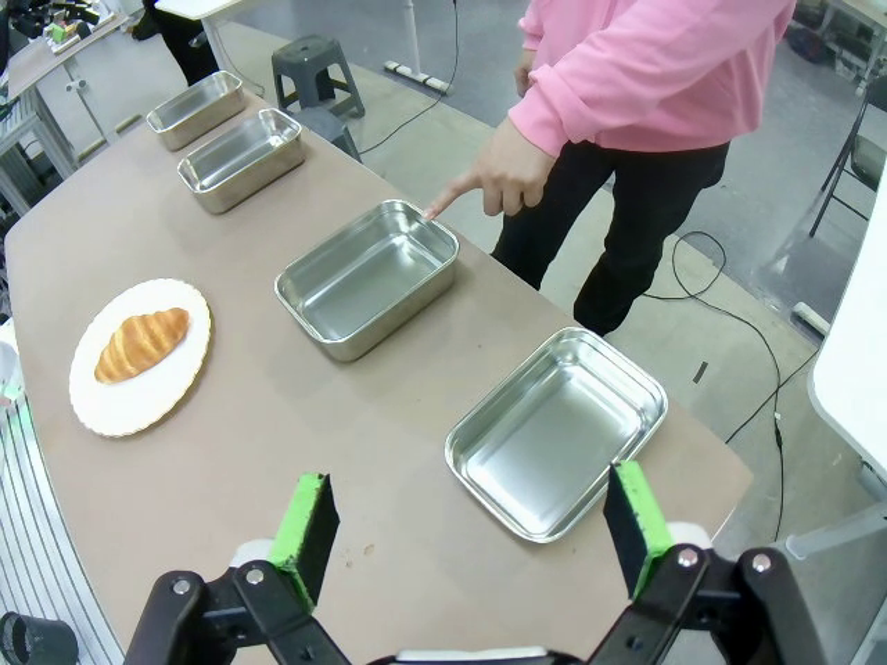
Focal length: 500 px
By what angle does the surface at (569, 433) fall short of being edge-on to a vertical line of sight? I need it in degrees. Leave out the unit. 89
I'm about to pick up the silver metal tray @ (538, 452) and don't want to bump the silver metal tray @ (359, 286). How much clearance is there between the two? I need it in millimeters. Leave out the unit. 126
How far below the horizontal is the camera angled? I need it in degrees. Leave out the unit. 58
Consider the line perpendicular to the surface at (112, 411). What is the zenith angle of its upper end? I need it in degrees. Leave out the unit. 7
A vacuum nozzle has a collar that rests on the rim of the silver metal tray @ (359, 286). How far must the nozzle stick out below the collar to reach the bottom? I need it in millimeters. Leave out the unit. 48
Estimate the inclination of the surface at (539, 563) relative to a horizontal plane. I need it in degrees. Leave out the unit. 0
